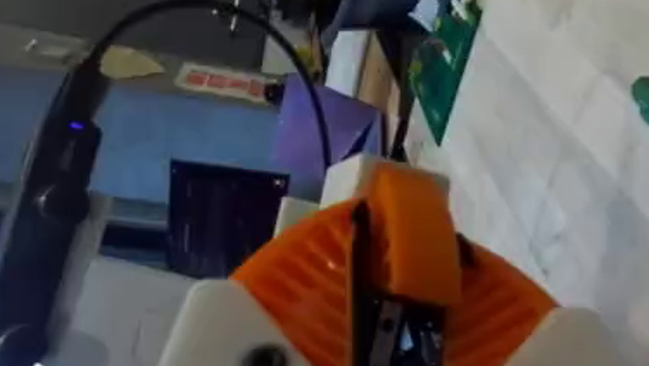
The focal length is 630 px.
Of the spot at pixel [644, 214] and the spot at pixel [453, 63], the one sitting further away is the spot at pixel [453, 63].
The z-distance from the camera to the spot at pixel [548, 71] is 1.5 feet.
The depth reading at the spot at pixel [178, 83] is 10.3 feet.
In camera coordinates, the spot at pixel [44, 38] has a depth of 10.5 feet.
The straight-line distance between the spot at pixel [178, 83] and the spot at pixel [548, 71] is 9.3 feet.
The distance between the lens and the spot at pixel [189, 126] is 10.2 feet.
